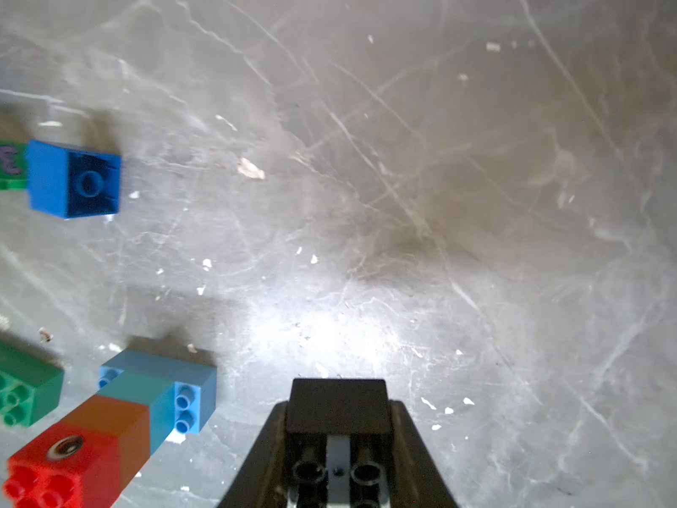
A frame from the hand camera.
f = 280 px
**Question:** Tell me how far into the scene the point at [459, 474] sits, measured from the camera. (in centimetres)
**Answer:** About 18.5 centimetres.

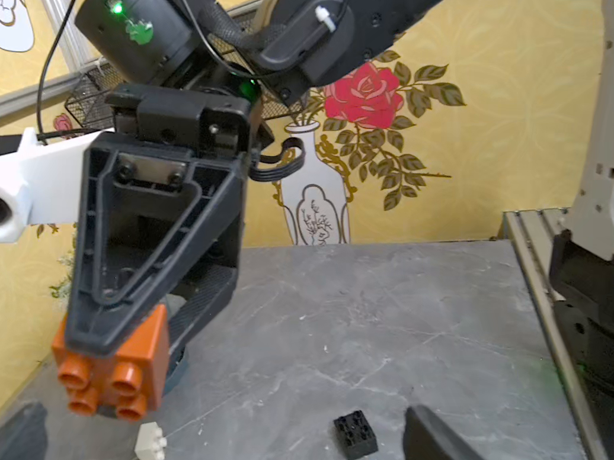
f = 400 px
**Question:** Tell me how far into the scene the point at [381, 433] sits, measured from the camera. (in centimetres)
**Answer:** About 44.7 centimetres.

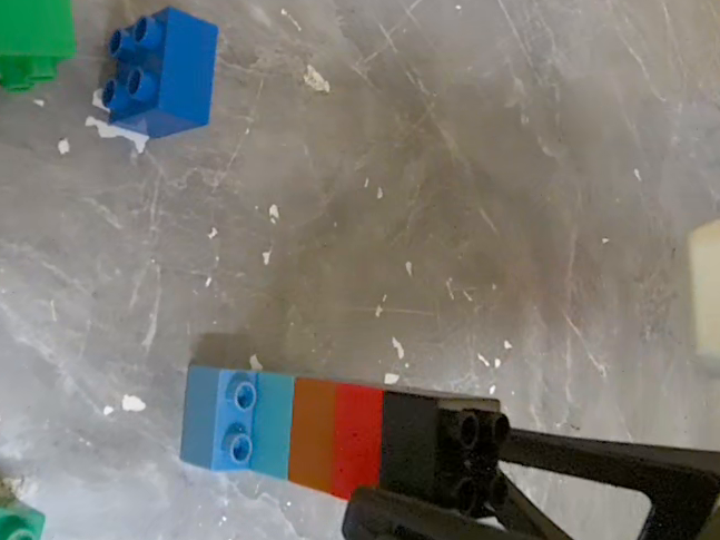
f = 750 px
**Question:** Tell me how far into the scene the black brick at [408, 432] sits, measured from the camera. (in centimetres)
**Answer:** About 22.0 centimetres.

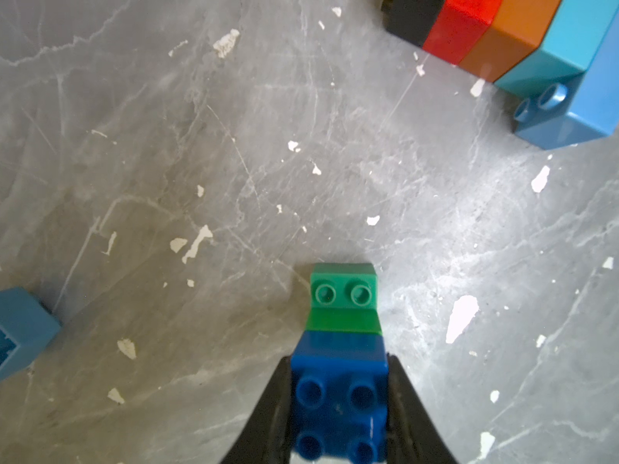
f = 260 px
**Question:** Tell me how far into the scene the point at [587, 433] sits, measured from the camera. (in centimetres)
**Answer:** About 13.0 centimetres.

